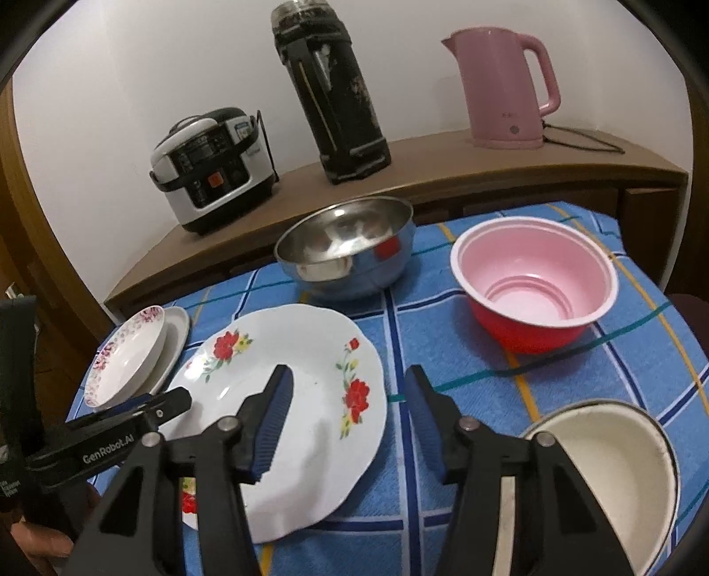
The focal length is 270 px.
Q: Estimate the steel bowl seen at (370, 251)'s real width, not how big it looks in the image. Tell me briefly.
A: 10.8 cm or so.
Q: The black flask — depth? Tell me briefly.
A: It's about 29.9 cm away.
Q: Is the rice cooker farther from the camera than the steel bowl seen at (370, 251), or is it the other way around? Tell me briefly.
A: The rice cooker is further.
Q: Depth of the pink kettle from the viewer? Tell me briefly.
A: About 29.8 cm from the camera.
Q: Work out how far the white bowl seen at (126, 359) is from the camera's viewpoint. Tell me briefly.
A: Maybe 29.0 cm.
